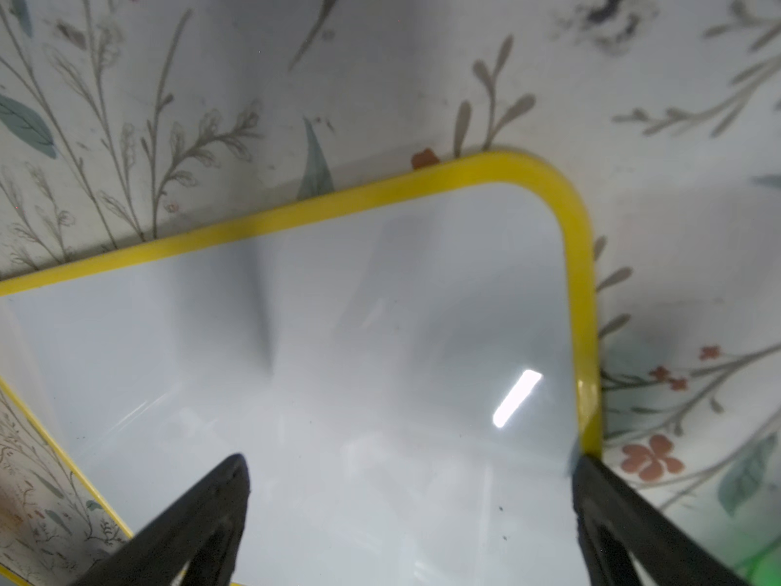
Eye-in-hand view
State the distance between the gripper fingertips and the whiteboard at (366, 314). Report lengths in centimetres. Approximately 4.6 centimetres.
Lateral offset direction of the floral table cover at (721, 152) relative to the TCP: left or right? Right.
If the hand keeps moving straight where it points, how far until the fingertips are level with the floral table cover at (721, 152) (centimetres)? Approximately 0.5 centimetres.
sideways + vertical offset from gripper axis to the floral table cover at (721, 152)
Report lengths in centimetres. Right 5.9 centimetres, then up 8.1 centimetres.
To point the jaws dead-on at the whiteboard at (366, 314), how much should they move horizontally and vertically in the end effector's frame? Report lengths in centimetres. Left 1.6 centimetres, then up 3.5 centimetres.
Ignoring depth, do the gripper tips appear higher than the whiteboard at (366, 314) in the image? No.
